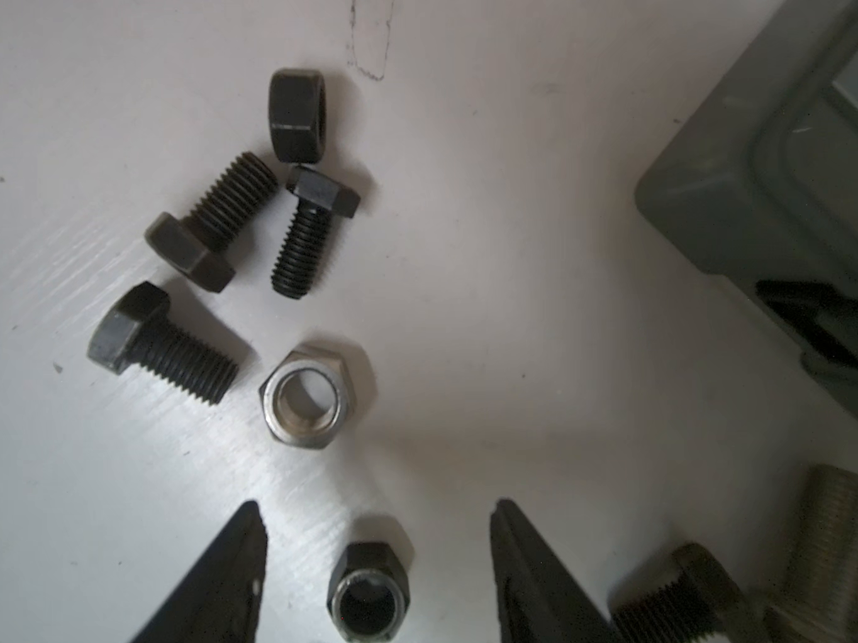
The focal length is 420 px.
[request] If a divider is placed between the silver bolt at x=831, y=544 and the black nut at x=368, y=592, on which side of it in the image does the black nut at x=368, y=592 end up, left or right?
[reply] left
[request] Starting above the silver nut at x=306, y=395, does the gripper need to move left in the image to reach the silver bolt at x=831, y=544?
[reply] no
